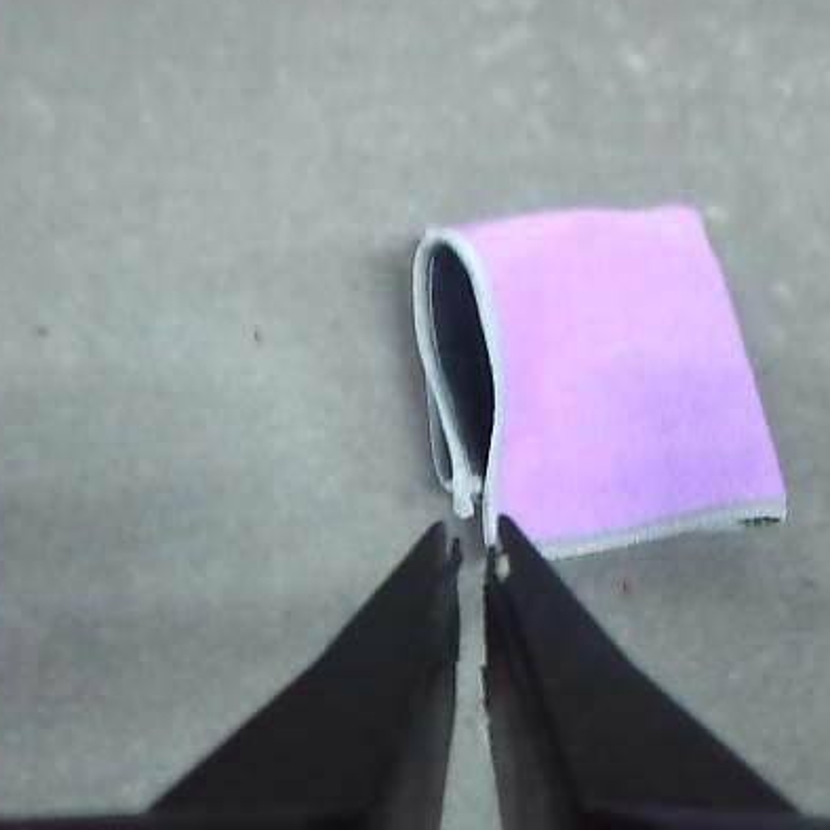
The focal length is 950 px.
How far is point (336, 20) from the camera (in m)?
0.441
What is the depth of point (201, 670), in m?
0.296
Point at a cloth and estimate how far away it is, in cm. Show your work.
Position in the image: (595, 403)
Opposite edges: (565, 212), (621, 544)
Apparent size = √((621 - 565)² + (544 - 212)²) = 337 px
Physical size ≈ 12.0 cm
Distance = focal length × physical size / apparent size = 950 × 12.0 / 337 = 33.8 cm
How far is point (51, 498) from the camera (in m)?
0.312
